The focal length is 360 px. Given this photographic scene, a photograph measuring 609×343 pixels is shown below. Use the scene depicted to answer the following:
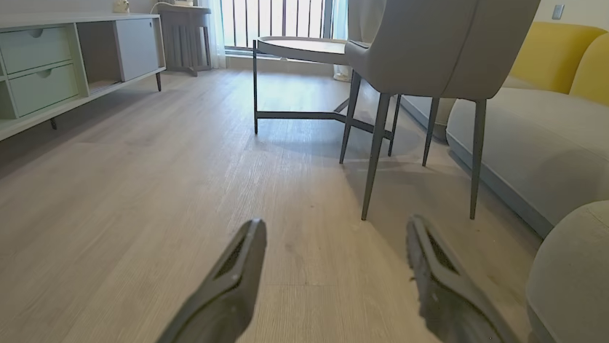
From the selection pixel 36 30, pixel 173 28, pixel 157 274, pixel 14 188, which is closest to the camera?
pixel 157 274

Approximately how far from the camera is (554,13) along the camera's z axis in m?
2.238

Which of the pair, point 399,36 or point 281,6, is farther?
point 281,6

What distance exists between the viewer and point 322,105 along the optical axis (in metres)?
2.400

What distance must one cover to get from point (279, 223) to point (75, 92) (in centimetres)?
118.8

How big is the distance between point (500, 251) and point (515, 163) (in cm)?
33.6

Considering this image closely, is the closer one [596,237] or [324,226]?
[596,237]

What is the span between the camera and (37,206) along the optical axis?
1183 mm

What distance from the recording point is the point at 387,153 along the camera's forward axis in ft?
5.561

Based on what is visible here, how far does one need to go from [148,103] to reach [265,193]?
1.415 meters

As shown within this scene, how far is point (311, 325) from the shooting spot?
75.2cm

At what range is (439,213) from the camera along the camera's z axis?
118.4cm

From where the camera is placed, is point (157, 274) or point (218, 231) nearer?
point (157, 274)

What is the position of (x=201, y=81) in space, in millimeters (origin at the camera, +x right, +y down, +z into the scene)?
(-843, -738, 3054)

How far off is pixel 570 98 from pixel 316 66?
2.462m

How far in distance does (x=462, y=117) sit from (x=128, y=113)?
1816 mm

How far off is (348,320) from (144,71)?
2089mm

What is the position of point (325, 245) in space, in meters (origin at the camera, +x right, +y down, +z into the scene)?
(0.061, 0.213, 1.014)

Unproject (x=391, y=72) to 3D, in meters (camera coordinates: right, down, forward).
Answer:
(0.249, -0.283, 0.998)

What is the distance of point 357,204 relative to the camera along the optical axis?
123.2 centimetres

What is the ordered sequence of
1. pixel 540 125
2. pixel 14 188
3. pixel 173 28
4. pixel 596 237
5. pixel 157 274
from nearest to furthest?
pixel 596 237, pixel 157 274, pixel 540 125, pixel 14 188, pixel 173 28

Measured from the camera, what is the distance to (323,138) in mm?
1861

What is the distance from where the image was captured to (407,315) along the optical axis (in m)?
0.770
